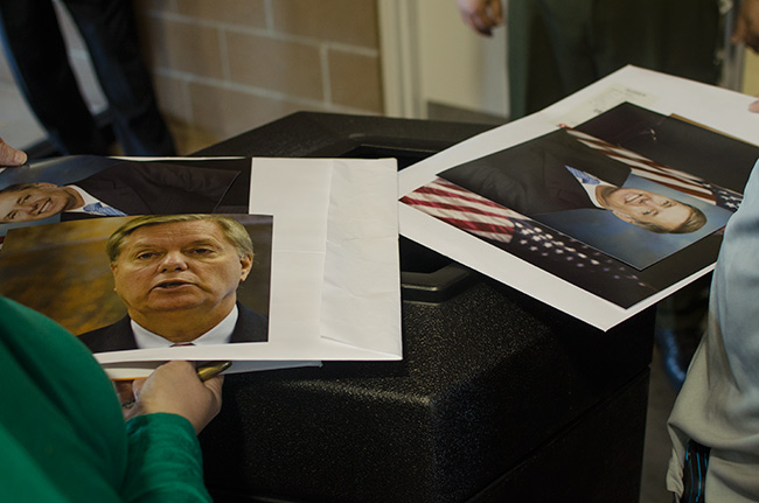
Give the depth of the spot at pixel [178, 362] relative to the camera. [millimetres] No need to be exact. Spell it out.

Eight hundred thirty-six millimetres.

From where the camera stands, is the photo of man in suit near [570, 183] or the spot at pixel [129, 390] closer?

The spot at pixel [129, 390].

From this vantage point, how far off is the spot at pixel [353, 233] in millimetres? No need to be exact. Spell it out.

Nine hundred thirty-seven millimetres.

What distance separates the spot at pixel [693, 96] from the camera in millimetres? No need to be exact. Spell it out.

One thousand one hundred millimetres.

